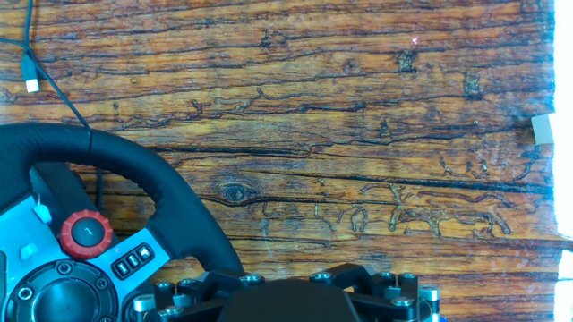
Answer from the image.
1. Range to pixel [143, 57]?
Pixel [143, 57] has a depth from the camera of 44.0 cm.
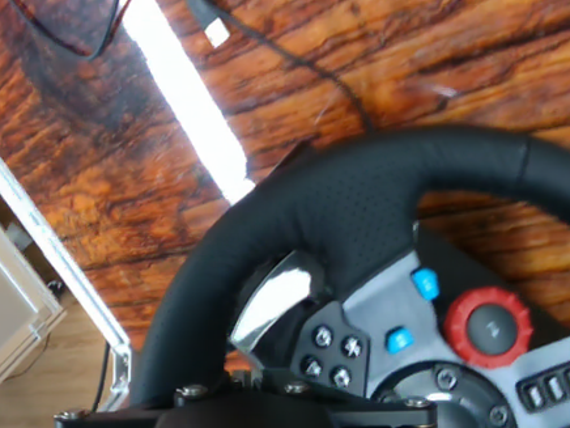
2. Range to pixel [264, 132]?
Pixel [264, 132] has a depth from the camera of 41.2 cm.
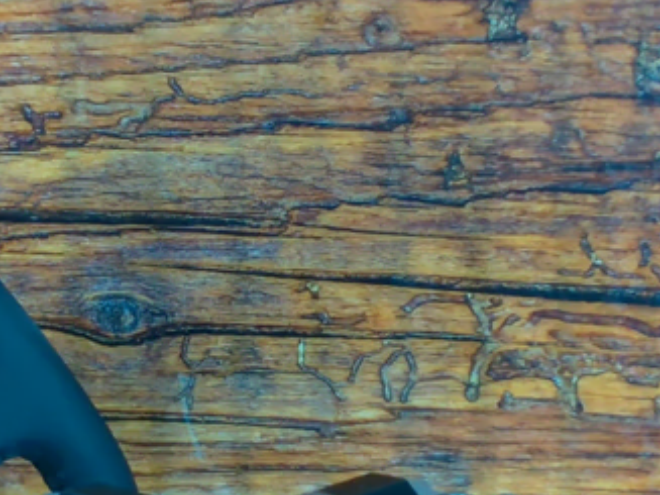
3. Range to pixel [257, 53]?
Pixel [257, 53] has a depth from the camera of 44.3 cm.
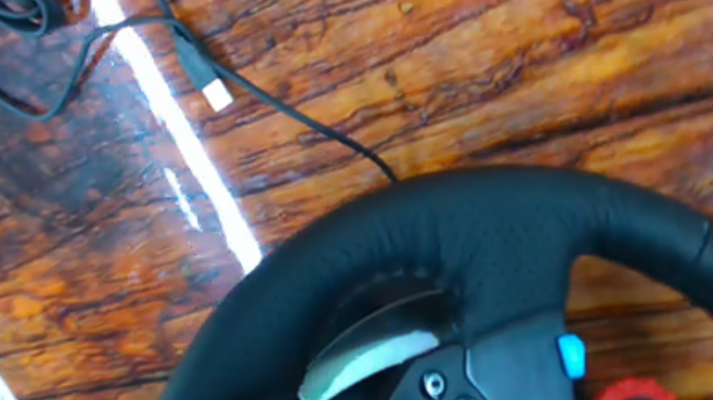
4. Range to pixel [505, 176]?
Pixel [505, 176] has a depth from the camera of 29.1 cm.
